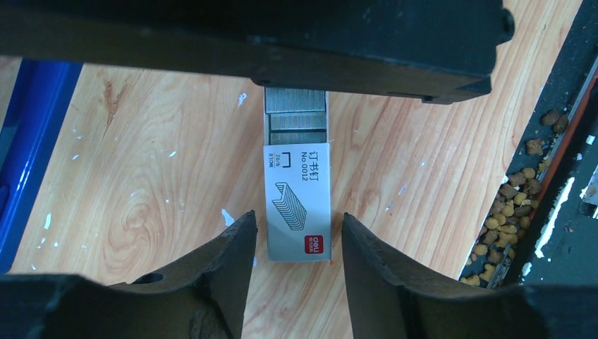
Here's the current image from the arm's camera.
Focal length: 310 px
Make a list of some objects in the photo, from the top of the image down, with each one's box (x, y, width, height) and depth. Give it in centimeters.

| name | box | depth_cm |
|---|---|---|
| brown kibble piece | [541, 109, 20, 17] | 16.4 |
| brown kibble piece | [552, 115, 17, 18] | 16.4 |
| brown kibble piece | [526, 138, 17, 17] | 16.4 |
| brown kibble piece | [521, 167, 15, 12] | 16.5 |
| brown kibble piece | [508, 172, 18, 15] | 16.5 |
| brown kibble piece | [523, 179, 19, 17] | 16.1 |
| brown kibble piece | [499, 184, 20, 15] | 16.6 |
| brown kibble piece | [491, 199, 14, 16] | 16.3 |
| brown kibble piece | [514, 205, 18, 12] | 16.4 |
| brown kibble piece | [519, 216, 11, 14] | 16.3 |
| brown kibble piece | [500, 225, 17, 9] | 16.3 |
| brown kibble piece | [482, 230, 17, 15] | 16.6 |
| brown kibble piece | [473, 244, 15, 12] | 16.8 |
| brown kibble piece | [488, 249, 16, 16] | 16.7 |

